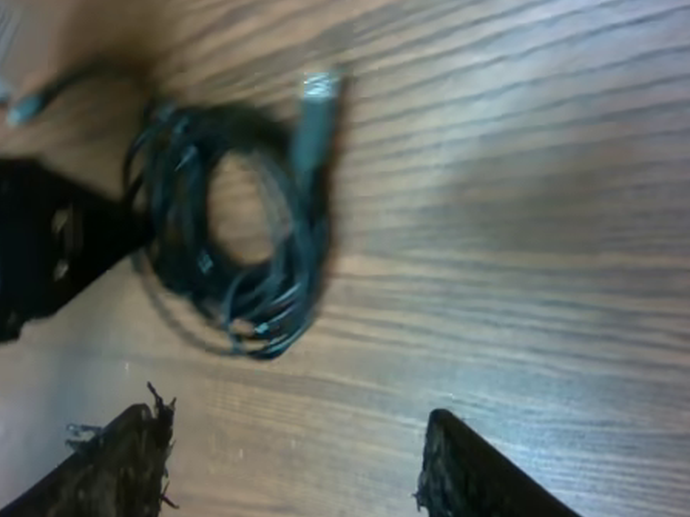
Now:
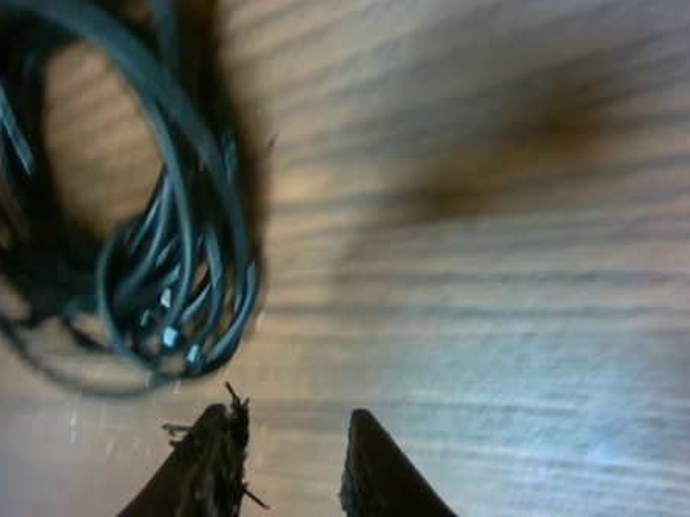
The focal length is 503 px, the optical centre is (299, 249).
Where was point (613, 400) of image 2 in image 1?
[409, 389]
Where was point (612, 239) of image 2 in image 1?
[409, 310]
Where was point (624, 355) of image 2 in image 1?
[414, 367]
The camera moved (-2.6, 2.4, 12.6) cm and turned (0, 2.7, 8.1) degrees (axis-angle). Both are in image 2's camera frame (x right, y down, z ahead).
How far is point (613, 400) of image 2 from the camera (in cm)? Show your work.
Match in image 1: (409, 389)
Lens distortion: small
With the camera's turn undone = (409, 389) rotated by (0, -2.7, -8.1) degrees = (403, 373)
Disparity in x = 403 - 613 = -210 px
Pixels from centre = 403 - 299 = 104 px
Depth = (focal length * move right - pixels from centre * move ahead) / disparity = (503 * (-2.6) - 104 * 12.6) / (-210) = (-1307.8 - 1310.4) / (-210) = -2618.2 / (-210) = 12.5 cm
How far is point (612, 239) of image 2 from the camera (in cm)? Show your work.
Match in image 1: (409, 310)
Lens distortion: small
With the camera's turn undone = (409, 310) rotated by (0, -2.7, -8.1) degrees = (392, 295)
Disparity in x = 392 - 612 = -220 px
Pixels from centre = 392 - 299 = 93 px
Depth = (focal length * move right - pixels from centre * move ahead) / disparity = (503 * (-2.6) - 93 * 12.6) / (-220) = (-1307.8 - 1171.8) / (-220) = -2479.6 / (-220) = 11.3 cm
